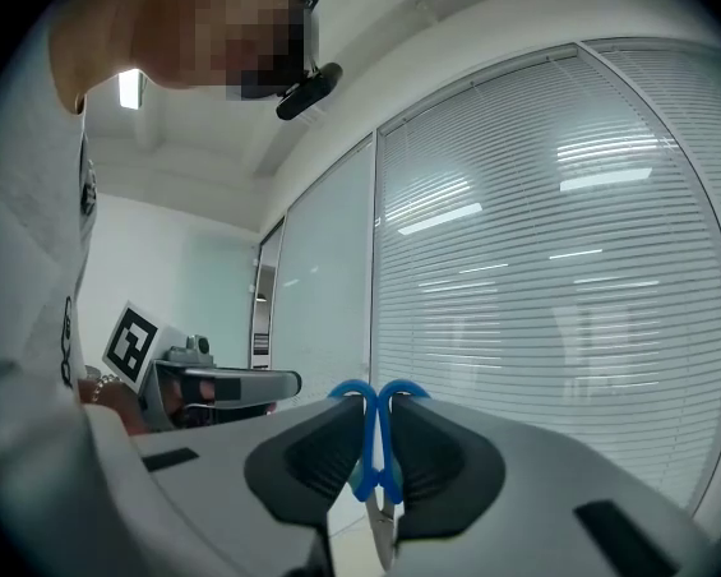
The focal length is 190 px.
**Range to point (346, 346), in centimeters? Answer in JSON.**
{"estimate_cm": 77.7}

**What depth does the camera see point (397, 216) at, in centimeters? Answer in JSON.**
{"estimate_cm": 70.2}

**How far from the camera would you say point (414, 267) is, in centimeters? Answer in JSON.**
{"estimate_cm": 61.6}

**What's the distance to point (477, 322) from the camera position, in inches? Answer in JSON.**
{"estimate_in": 17.3}

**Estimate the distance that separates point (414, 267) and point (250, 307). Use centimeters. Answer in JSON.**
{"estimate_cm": 211.5}

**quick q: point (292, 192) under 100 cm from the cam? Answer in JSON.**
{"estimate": false}

